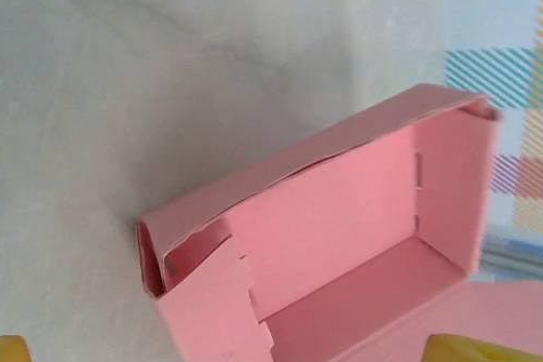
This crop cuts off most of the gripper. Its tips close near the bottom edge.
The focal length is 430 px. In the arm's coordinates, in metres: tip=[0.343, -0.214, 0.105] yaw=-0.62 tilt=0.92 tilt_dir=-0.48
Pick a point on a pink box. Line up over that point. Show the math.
Pink box: pixel (303, 276)
Spot straight below the gripper: (22, 254)
Gap right in the image: about 0.127 m
Gap up in the image: about -0.052 m
Image right, in the arm's axes = (cos(yaw), sin(yaw)) = (cos(-0.62), sin(-0.62)) = (0.814, -0.581)
Image up, in the arm's axes = (-sin(yaw), cos(yaw)) = (0.581, 0.814)
Move = gap right * image right + gap up * image up = 0.127 * (0.814, -0.581) + (-0.052) * (0.581, 0.814) = (0.073, -0.116) m
New position = tip + move = (0.343, -0.214) + (0.073, -0.116) = (0.416, -0.330) m
Distance to move = sqrt(0.073^2 + (-0.116)^2) = 0.137 m
Lined up before the move (within 0.02 m)? 0.137 >= 0.02, so no
